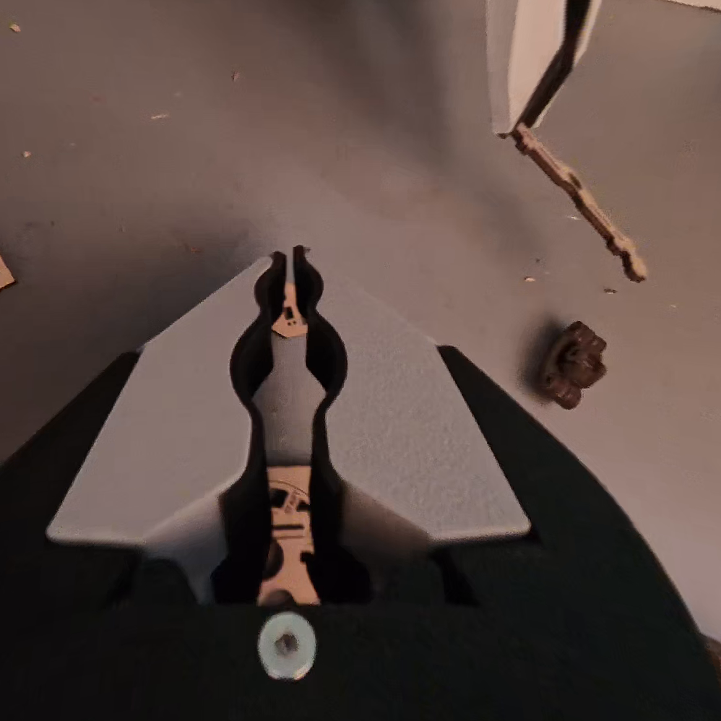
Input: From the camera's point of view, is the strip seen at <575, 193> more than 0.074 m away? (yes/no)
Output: Yes
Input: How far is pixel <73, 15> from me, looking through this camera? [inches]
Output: 6 in
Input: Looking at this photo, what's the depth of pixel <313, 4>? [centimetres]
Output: 18 cm
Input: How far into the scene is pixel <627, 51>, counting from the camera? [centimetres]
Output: 25 cm
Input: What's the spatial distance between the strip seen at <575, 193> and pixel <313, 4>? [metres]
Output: 0.13 m
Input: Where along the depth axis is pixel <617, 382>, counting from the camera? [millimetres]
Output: 213 mm
